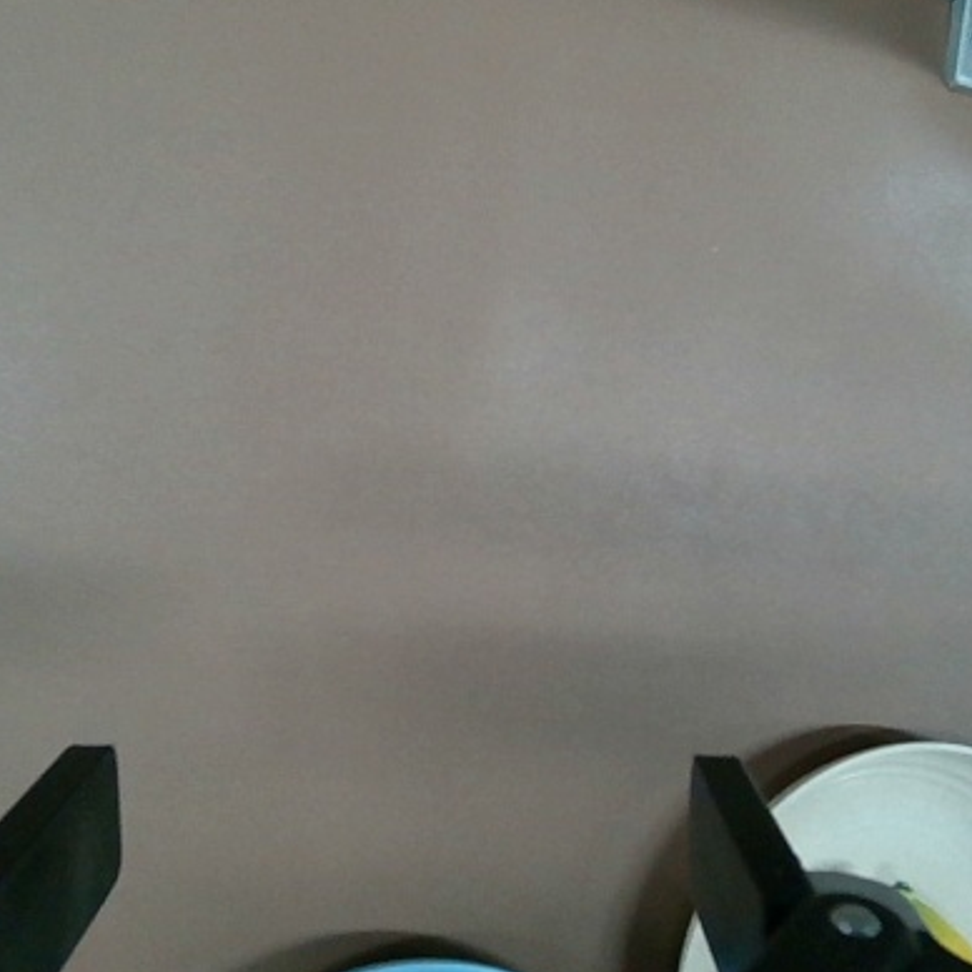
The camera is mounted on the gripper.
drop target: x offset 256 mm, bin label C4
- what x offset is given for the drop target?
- 256 mm
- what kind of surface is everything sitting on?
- a plain, smooth brownish-grey surface
- Should the arm shift up or down, in the image from its camera, to be aimed at the beige plate @ column 935, row 822? Return JSON.
- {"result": "down"}
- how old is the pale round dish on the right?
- can't tell from a photo
- lateral offset of the beige plate @ column 935, row 822 from the gripper fingers? [centimetres] Return JSON. Positive means right.
- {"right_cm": 20.5}
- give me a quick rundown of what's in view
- Mostly an empty, plain brownish-grey surface, with two black gripper fingers at the bottom left and right. A pale round dish with something yellow in it is partly visible at the lower right, and the rim of something blue shows at the bottom edge. A bit of a grey, metallic-looking object pokes in at the top right corner.
